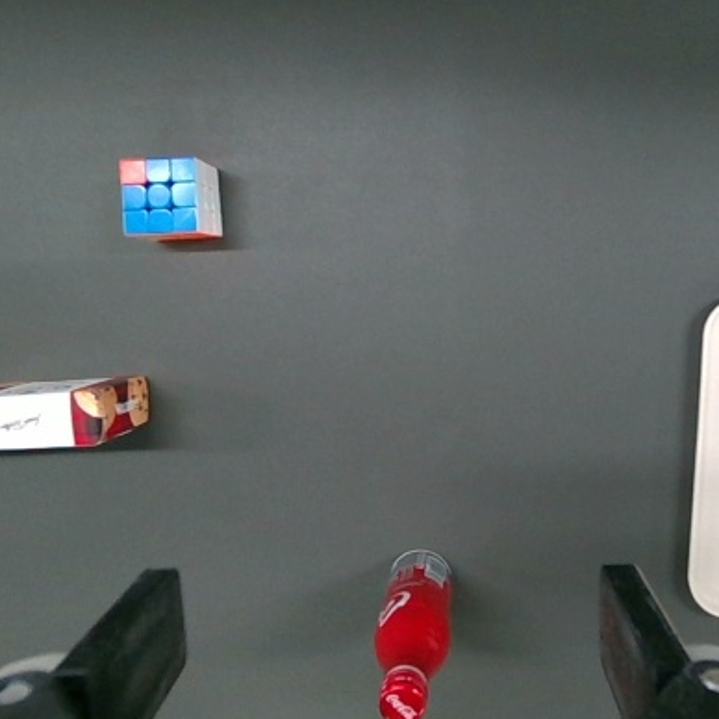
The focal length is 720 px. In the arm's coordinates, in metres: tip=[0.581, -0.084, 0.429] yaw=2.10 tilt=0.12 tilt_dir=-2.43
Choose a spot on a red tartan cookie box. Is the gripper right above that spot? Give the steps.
Red tartan cookie box: pixel (76, 412)
Going straight down, the gripper lands at: (433, 380)
Gap right in the picture ≈ -0.250 m
Gap up in the picture ≈ -0.011 m
Picture right, in the arm's axes = (cos(yaw), sin(yaw)) = (cos(2.10), sin(2.10)) = (-0.505, 0.863)
Picture up, in the arm's axes = (-sin(yaw), cos(yaw)) = (-0.863, -0.505)
Move = gap right × picture right + gap up × picture up = -0.250 × (-0.505, 0.863) + (-0.011) × (-0.863, -0.505) = (0.136, -0.210) m
Goal = tip + move = (0.581, -0.084) + (0.136, -0.210) = (0.717, -0.294) m
Distance to move = √(0.136² + (-0.210)²) = 0.250 m
Lined up (within 0.02 m)? 0.250 ≥ 0.02, so no
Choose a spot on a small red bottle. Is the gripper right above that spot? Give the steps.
Small red bottle: pixel (416, 616)
Going straight down, the gripper lands at: (433, 380)
Gap right in the picture ≈ -0.010 m
Gap up in the picture ≈ -0.140 m
Picture right, in the arm's axes = (cos(yaw), sin(yaw)) = (cos(2.10), sin(2.10)) = (-0.505, 0.863)
Picture up, in the arm's axes = (-sin(yaw), cos(yaw)) = (-0.863, -0.505)
Move = gap right × picture right + gap up × picture up = -0.010 × (-0.505, 0.863) + (-0.140) × (-0.863, -0.505) = (0.126, 0.062) m
Goal = tip + move = (0.581, -0.084) + (0.126, 0.062) = (0.707, -0.022) m
Distance to move = √(0.126² + 0.062²) = 0.140 m
Lined up (within 0.02 m)? 0.140 ≥ 0.02, so no
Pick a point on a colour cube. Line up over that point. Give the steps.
Colour cube: pixel (167, 191)
Going straight down, the gripper lands at: (433, 380)
Gap right in the picture ≈ -0.191 m
Gap up in the picture ≈ 0.147 m
Picture right, in the arm's axes = (cos(yaw), sin(yaw)) = (cos(2.10), sin(2.10)) = (-0.505, 0.863)
Picture up, in the arm's axes = (-sin(yaw), cos(yaw)) = (-0.863, -0.505)
Move = gap right × picture right + gap up × picture up = -0.191 × (-0.505, 0.863) + 0.147 × (-0.863, -0.505) = (-0.030, -0.239) m
Goal = tip + move = (0.581, -0.084) + (-0.030, -0.239) = (0.551, -0.323) m
Distance to move = √((-0.030)² + (-0.239)²) = 0.241 m
Lined up before moving (within 0.02 m)? 0.241 ≥ 0.02, so no
